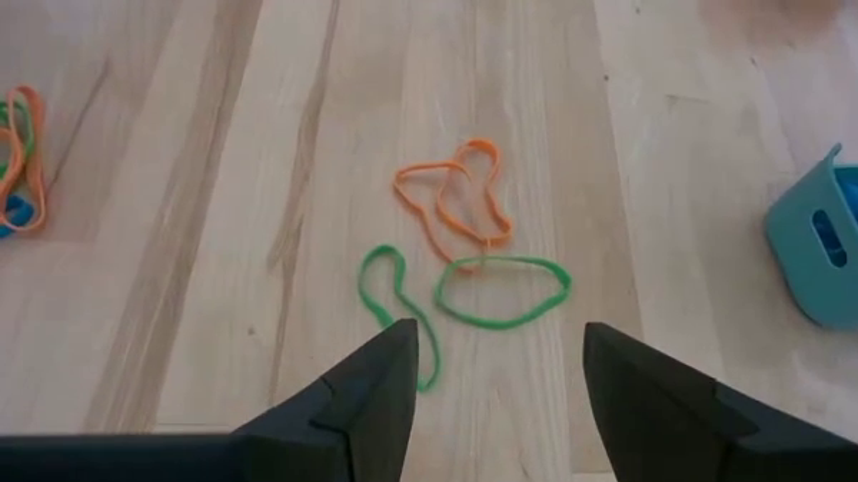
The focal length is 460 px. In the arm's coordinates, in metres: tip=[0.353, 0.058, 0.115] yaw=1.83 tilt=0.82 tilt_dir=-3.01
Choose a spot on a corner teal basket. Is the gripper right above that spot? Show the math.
Corner teal basket: pixel (844, 291)
Spot straight below the gripper: (447, 408)
Gap right in the picture ≈ 0.208 m
Gap up in the picture ≈ 0.061 m
Picture right, in the arm's axes = (cos(yaw), sin(yaw)) = (cos(1.83), sin(1.83)) = (-0.256, 0.967)
Picture up, in the arm's axes = (-sin(yaw), cos(yaw)) = (-0.967, -0.256)
Move = gap right × picture right + gap up × picture up = 0.208 × (-0.256, 0.967) + 0.061 × (-0.967, -0.256) = (-0.112, 0.186) m
New position = tip + move = (0.353, 0.058) + (-0.112, 0.186) = (0.241, 0.244) m
Distance to move = √((-0.112)² + 0.186²) = 0.217 m
Lined up (within 0.02 m)? 0.217 ≥ 0.02, so no
